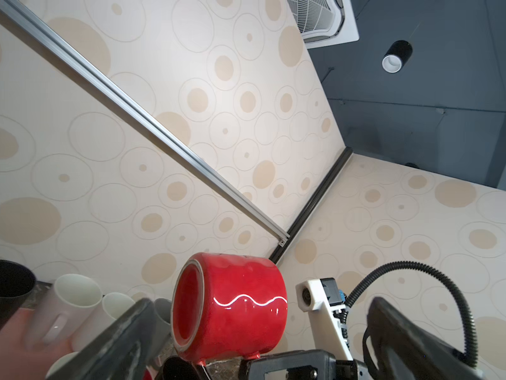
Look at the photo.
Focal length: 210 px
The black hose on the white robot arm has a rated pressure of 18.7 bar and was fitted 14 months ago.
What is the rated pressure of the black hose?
The black hose has a rated pressure of 18.7 bar.
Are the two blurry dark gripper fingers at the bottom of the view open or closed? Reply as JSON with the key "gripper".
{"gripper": "open"}
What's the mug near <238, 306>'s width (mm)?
around 111 millimetres
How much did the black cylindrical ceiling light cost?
Can't tell from the photo.
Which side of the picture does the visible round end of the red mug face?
The left side.
